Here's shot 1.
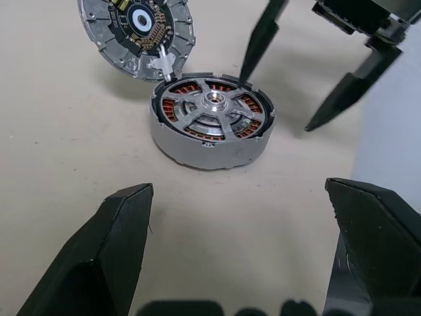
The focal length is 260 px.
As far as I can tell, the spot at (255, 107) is 7 inches from the camera.
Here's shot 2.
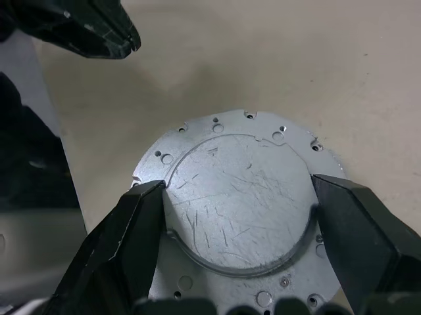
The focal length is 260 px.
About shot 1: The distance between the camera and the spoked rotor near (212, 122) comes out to 7 inches.
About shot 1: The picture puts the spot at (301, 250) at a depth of 6 inches.
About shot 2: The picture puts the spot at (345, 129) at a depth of 6 inches.
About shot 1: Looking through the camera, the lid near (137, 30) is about 7 inches away.
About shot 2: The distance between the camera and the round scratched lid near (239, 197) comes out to 4 inches.
